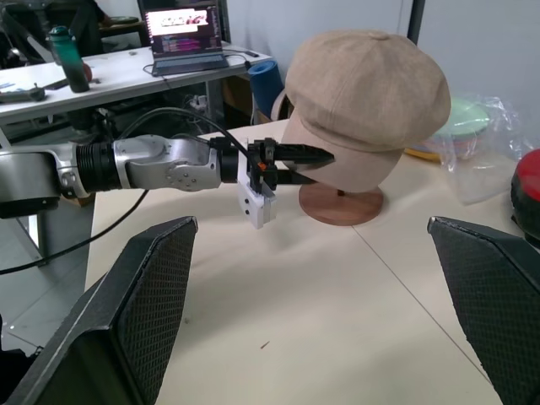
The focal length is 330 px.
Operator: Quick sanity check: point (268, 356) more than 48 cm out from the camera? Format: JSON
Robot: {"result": false}
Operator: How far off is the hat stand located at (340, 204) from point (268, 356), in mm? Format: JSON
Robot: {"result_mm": 276}
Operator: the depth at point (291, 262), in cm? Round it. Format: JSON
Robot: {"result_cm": 46}
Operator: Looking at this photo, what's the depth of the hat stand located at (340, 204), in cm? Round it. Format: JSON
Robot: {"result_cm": 55}
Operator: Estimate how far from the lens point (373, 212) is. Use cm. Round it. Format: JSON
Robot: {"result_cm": 53}
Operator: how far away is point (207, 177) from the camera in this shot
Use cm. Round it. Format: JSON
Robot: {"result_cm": 40}
